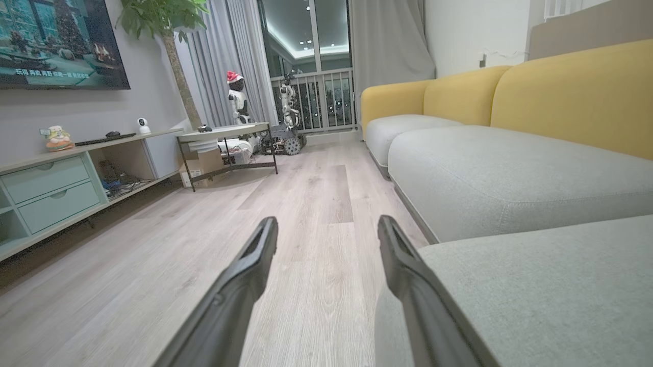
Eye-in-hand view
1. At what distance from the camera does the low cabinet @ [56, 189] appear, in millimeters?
~1272 mm.
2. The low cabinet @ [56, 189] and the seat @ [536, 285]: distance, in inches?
~75.1 in.
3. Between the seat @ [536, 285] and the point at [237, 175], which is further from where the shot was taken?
The point at [237, 175].
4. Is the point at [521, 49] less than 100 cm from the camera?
No.
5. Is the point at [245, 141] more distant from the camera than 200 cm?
Yes.
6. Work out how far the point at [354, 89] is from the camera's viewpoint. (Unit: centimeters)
~372.7 cm.
